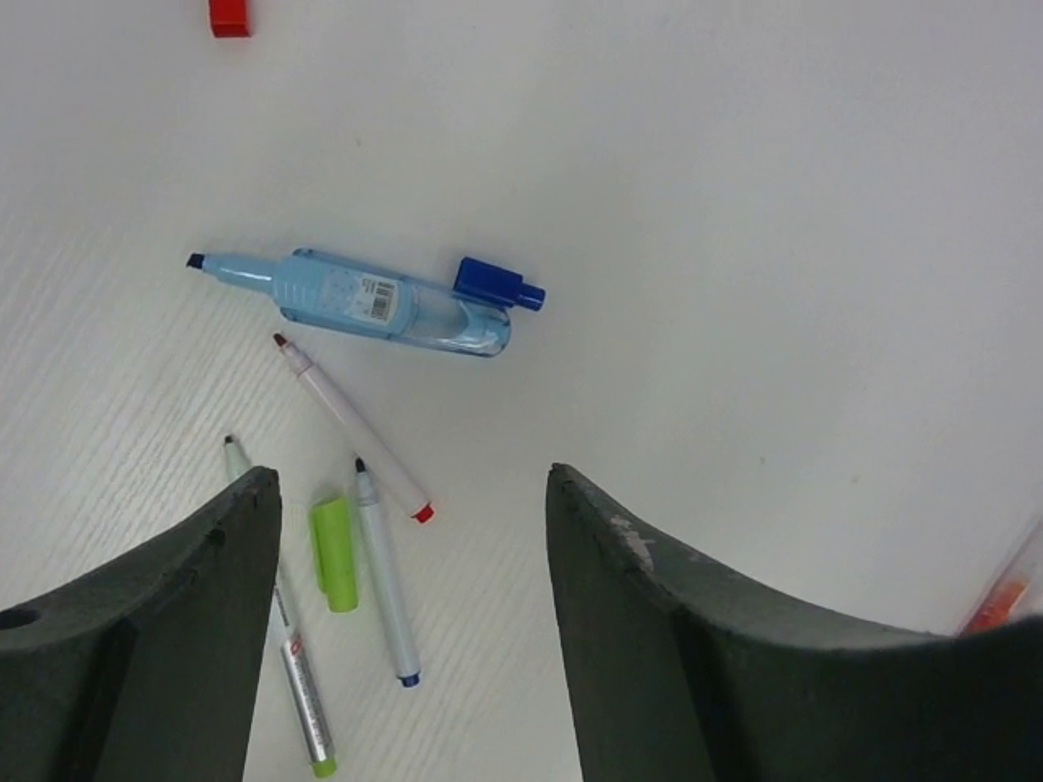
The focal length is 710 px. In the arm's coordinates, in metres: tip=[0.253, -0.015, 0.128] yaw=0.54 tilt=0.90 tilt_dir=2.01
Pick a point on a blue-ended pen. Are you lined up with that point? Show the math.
Blue-ended pen: at (385, 569)
Where the gripper would land if lowered vertically: (374, 446)
Gap right in the image ≈ 0.004 m
Gap up in the image ≈ -0.046 m
Image right, in the arm's axes = (cos(yaw), sin(yaw)) = (cos(0.54), sin(0.54)) = (0.858, 0.514)
Image up, in the arm's axes = (-sin(yaw), cos(yaw)) = (-0.514, 0.858)
Move = gap right × image right + gap up × image up = 0.004 × (0.858, 0.514) + (-0.046) × (-0.514, 0.858) = (0.027, -0.037) m
New position = tip + move = (0.253, -0.015) + (0.027, -0.037) = (0.280, -0.052) m
Distance to move = √(0.027² + (-0.037)²) = 0.046 m
Lined up (within 0.02 m)? 0.046 ≥ 0.02, so no
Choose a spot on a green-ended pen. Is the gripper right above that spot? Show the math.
Green-ended pen: at (289, 658)
Where the gripper would land if lowered vertically: (374, 446)
Gap right in the image ≈ -0.032 m
Gap up in the image ≈ -0.078 m
Image right, in the arm's axes = (cos(yaw), sin(yaw)) = (cos(0.54), sin(0.54)) = (0.858, 0.514)
Image up, in the arm's axes = (-sin(yaw), cos(yaw)) = (-0.514, 0.858)
Move = gap right × image right + gap up × image up = -0.032 × (0.858, 0.514) + (-0.078) × (-0.514, 0.858) = (0.013, -0.083) m
New position = tip + move = (0.253, -0.015) + (0.013, -0.083) = (0.266, -0.098) m
Distance to move = √(0.013² + (-0.083)²) = 0.084 m
Lined up (within 0.02 m)? 0.084 ≥ 0.02, so no
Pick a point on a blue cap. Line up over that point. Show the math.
Blue cap: at (497, 285)
Where the gripper would land if lowered vertically: (374, 446)
Gap right in the image ≈ 0.045 m
Gap up in the image ≈ 0.059 m
Image right, in the arm's axes = (cos(yaw), sin(yaw)) = (cos(0.54), sin(0.54)) = (0.858, 0.514)
Image up, in the arm's axes = (-sin(yaw), cos(yaw)) = (-0.514, 0.858)
Move = gap right × image right + gap up × image up = 0.045 × (0.858, 0.514) + 0.059 × (-0.514, 0.858) = (0.008, 0.074) m
New position = tip + move = (0.253, -0.015) + (0.008, 0.074) = (0.261, 0.059) m
Distance to move = √(0.008² + 0.074²) = 0.074 m
Lined up to begin with (within 0.02 m)? 0.074 ≥ 0.02, so no
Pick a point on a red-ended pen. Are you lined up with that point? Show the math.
Red-ended pen: at (351, 429)
Where the gripper would land if lowered vertically: (374, 446)
Gap right in the image ≈ -0.008 m
Gap up in the image ≈ 0.007 m
Image right, in the arm's axes = (cos(yaw), sin(yaw)) = (cos(0.54), sin(0.54)) = (0.858, 0.514)
Image up, in the arm's axes = (-sin(yaw), cos(yaw)) = (-0.514, 0.858)
Move = gap right × image right + gap up × image up = -0.008 × (0.858, 0.514) + 0.007 × (-0.514, 0.858) = (-0.010, 0.002) m
New position = tip + move = (0.253, -0.015) + (-0.010, 0.002) = (0.243, -0.013) m
Distance to move = √((-0.010)² + 0.002²) = 0.010 m
Lined up (within 0.02 m)? 0.010 < 0.02, so yes
